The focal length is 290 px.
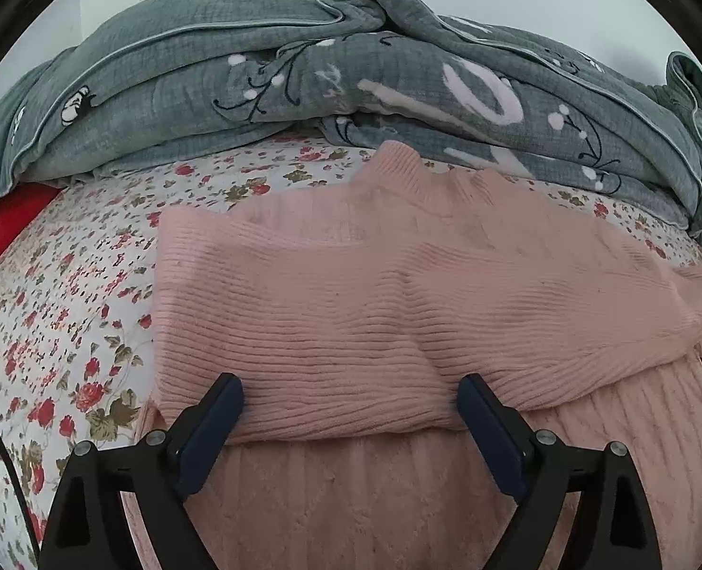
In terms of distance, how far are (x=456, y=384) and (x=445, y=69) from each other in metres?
0.28

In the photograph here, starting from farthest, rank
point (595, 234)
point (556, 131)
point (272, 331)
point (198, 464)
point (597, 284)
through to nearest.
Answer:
point (556, 131) > point (595, 234) > point (597, 284) > point (272, 331) > point (198, 464)

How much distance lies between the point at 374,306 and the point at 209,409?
7.7 centimetres

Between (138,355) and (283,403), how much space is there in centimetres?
9.0

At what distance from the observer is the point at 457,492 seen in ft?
0.27

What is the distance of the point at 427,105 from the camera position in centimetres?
24.2

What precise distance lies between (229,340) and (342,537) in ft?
0.29

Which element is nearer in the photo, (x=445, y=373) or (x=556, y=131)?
(x=445, y=373)

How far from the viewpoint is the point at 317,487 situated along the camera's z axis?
0.278ft

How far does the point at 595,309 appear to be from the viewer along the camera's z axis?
0.412ft

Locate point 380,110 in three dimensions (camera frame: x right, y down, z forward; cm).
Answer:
(3.1, -18.3, 26.6)

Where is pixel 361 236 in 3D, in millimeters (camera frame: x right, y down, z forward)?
(6, -29, 175)

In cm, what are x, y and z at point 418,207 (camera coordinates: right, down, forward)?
(4.8, -5.5, 20.0)

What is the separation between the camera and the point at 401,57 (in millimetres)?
217

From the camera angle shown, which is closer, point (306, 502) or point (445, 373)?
point (306, 502)

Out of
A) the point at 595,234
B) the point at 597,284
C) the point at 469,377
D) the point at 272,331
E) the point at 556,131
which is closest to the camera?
the point at 469,377

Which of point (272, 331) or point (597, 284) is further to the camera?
point (597, 284)

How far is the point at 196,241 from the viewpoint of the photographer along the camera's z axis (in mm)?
136

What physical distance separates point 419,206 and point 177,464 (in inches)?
7.91

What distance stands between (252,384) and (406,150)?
0.20 meters

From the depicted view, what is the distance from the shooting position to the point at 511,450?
61mm

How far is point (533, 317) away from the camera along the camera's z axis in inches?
4.83

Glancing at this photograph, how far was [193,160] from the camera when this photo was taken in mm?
309
